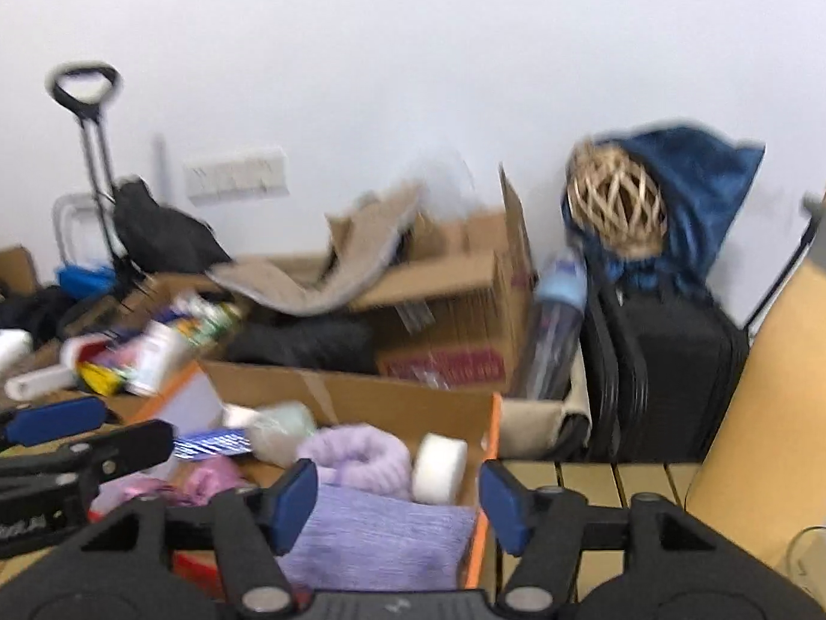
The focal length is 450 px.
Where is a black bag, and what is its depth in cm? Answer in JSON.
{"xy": [669, 374], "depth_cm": 54.3}
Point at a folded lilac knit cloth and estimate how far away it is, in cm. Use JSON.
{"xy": [381, 543], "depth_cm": 29.7}
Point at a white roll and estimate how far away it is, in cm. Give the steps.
Pixel: (439, 468)
Opposite edges: (431, 504), (445, 437)
Apparent size = sqrt((445 - 431)^2 + (504 - 437)^2) = 68 px
Physical size: about 5.6 cm
Depth = focal length * physical size / apparent size = 450 * 5.6 / 68 = 37.1 cm
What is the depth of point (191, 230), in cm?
77.1
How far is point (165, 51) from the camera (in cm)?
72.3
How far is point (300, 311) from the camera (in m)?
0.495
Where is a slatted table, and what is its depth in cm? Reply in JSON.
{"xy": [609, 474], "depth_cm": 39.3}
